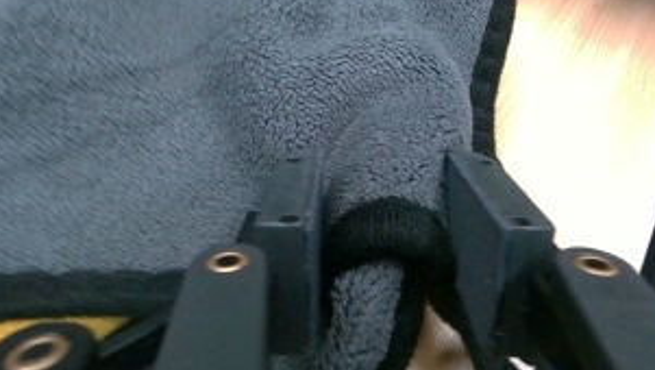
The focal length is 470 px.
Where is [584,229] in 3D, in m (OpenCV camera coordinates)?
(0.085, 0.015, 0.154)

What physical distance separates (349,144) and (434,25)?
0.230 feet

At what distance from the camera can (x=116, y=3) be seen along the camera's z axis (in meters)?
0.148

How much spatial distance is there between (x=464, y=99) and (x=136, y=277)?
0.093 m

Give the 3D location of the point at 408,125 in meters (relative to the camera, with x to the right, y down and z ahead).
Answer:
(0.019, -0.014, 0.110)

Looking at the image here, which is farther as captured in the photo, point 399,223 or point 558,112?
point 558,112

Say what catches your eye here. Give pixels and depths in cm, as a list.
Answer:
- towel (149, 64): 15.1 cm

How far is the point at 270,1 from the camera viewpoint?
15.5 centimetres

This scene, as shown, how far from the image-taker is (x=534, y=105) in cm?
18.2

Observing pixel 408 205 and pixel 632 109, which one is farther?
pixel 632 109

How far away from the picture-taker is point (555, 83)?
0.622 ft

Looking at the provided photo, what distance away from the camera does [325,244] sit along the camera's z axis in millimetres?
93

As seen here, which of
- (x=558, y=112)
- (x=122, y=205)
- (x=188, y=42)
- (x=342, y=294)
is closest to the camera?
(x=342, y=294)

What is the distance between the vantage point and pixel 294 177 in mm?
91

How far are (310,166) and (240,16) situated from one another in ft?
0.273

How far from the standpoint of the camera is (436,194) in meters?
0.096

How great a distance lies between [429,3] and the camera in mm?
160

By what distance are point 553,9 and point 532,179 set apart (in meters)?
0.104
